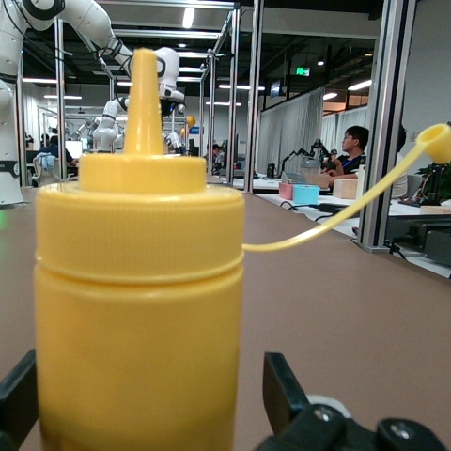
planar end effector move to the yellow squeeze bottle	left: 1 mm / up: 58 mm
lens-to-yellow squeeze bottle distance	88 mm
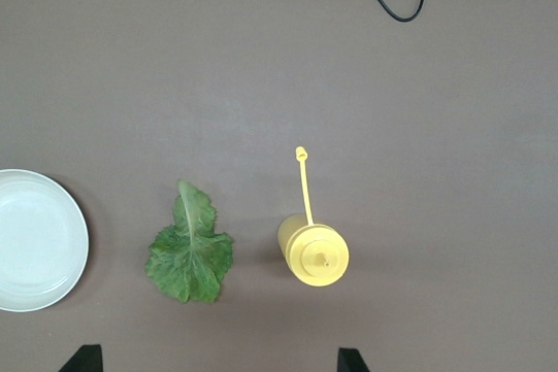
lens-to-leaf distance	555 mm
